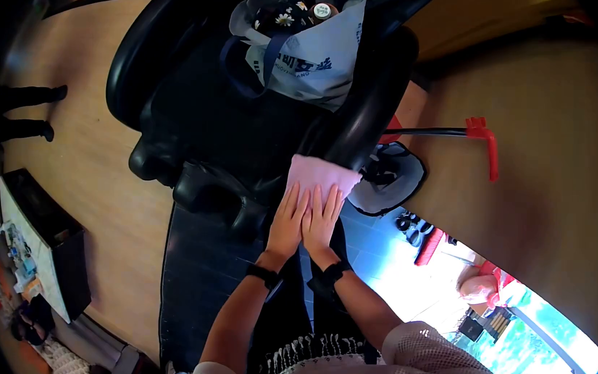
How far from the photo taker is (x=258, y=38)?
36.5 cm

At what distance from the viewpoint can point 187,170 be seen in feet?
2.197

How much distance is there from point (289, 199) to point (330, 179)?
0.322 ft

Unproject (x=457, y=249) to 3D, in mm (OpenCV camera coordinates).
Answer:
(1176, 449, 1299)

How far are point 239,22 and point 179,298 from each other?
1.515 metres

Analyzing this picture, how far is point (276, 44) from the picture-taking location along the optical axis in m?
0.303

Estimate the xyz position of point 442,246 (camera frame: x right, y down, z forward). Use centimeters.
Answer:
(99.4, 39.7, 126.8)

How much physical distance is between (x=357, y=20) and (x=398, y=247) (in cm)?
125.0

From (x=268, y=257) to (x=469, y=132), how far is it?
1.719 feet

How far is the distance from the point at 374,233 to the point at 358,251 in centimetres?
13.8

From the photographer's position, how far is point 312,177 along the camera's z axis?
45.2 centimetres

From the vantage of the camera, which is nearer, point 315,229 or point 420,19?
point 315,229

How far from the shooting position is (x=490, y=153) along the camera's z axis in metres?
0.336

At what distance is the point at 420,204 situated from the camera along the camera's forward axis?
85.0cm

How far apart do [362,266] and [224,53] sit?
4.143 ft

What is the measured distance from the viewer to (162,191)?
1.055m

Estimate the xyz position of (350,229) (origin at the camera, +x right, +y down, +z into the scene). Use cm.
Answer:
(26.9, 22.2, 112.6)

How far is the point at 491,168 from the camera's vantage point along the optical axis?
0.347 metres

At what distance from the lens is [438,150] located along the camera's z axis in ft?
3.133
